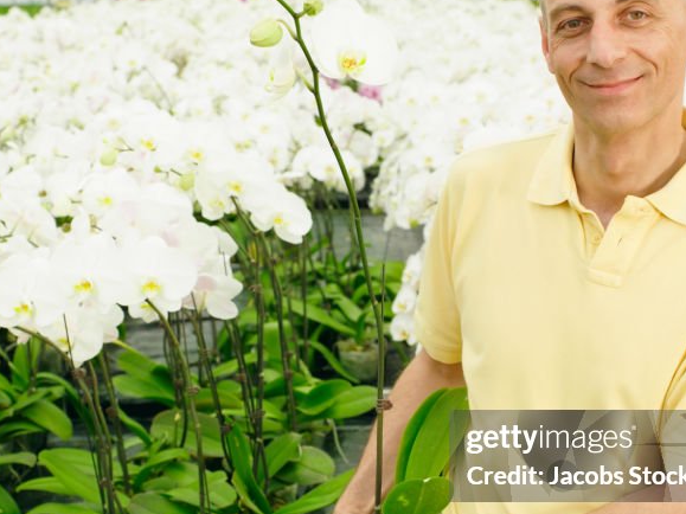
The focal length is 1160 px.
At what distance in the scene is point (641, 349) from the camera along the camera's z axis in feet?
4.52

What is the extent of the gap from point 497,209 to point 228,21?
731 cm

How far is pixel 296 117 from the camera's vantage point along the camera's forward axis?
3.45 metres

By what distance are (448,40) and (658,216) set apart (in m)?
4.99

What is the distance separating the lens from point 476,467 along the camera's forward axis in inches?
60.0

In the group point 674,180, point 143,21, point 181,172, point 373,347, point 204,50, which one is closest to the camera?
point 674,180

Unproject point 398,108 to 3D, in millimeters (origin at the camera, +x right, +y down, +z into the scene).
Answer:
(176, -470, 3692)

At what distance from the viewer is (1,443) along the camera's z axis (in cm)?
258

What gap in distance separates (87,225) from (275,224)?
390 mm

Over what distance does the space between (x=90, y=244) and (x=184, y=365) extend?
0.46 meters

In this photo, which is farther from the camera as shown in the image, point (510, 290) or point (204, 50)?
point (204, 50)

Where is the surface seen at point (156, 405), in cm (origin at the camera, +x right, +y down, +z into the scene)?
(-52, 42, 322)

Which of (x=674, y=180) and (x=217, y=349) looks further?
(x=217, y=349)

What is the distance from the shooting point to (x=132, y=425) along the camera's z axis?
227 centimetres

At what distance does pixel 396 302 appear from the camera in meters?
2.65

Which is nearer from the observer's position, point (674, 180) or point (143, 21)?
point (674, 180)

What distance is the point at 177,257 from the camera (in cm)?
158

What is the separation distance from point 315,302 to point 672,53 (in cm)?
210

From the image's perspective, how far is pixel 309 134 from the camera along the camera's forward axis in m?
3.12

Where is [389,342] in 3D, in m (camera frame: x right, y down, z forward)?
(0.13, 0.24, 3.28)

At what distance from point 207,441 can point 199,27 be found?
624 centimetres

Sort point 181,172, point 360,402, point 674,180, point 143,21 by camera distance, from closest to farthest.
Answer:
1. point 674,180
2. point 181,172
3. point 360,402
4. point 143,21

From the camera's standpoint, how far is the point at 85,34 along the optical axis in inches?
274
